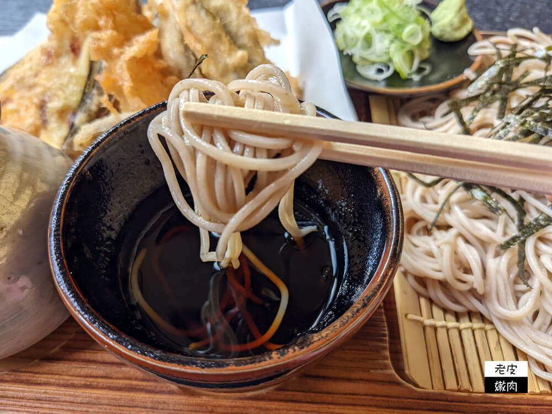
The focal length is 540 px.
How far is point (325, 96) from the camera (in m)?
0.215
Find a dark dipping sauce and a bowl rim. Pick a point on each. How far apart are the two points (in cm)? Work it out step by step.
Dark dipping sauce: at (198, 278), depth: about 16.5 cm
Bowl rim: at (200, 363), depth: about 11.5 cm
Offset in the image plane: about 1.4 cm
Depth offset = 16.5 - 11.5 = 5.0 cm
Total distance = sqrt(offset in the image plane^2 + depth offset^2) = sqrt(1.4^2 + 5.0^2) = 5.2 cm
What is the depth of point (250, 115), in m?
0.123
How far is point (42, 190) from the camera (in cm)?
15.2
